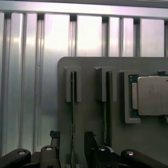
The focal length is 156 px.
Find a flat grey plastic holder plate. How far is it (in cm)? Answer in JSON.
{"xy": [90, 116], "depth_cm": 17.8}
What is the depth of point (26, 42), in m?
0.188
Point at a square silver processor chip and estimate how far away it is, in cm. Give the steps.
Location: (153, 96)
Edges: (154, 76), (154, 115)
Size in pixels = 115 - 76 = 39 px
Real size ≈ 4.3 cm
Distance from the camera = focal length · real size / size in pixels = 156 · 4.3 / 39 = 17.2 cm
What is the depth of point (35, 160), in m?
0.092
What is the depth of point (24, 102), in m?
0.185
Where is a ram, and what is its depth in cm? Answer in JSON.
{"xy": [73, 117], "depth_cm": 15.9}
